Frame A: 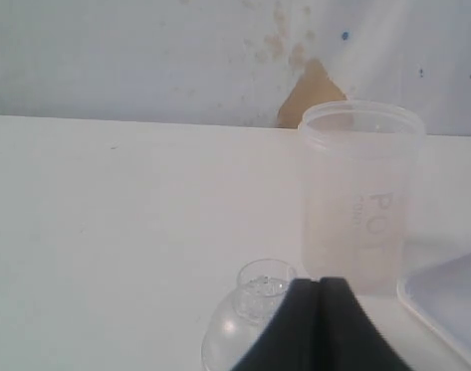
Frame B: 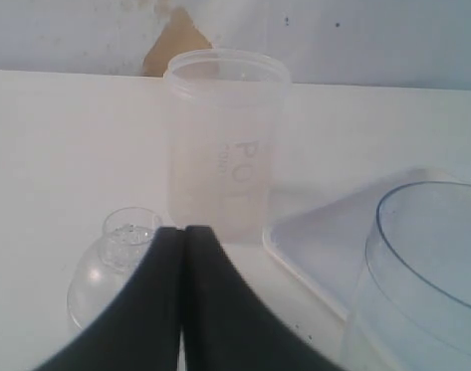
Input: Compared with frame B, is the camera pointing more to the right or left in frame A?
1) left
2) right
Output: 1
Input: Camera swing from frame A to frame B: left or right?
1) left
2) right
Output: 2
